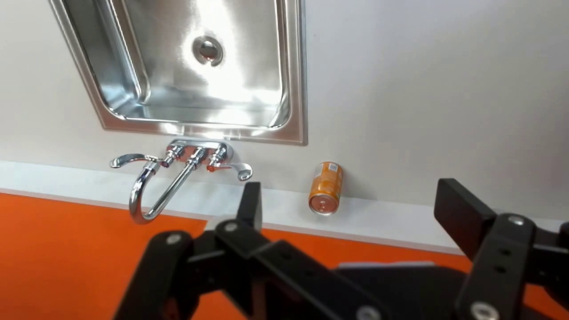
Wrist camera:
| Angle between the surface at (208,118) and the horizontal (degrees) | 82 |
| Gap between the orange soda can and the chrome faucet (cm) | 13.0 |
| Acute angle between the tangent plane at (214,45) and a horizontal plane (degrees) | 4 |
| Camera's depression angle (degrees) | 52 |
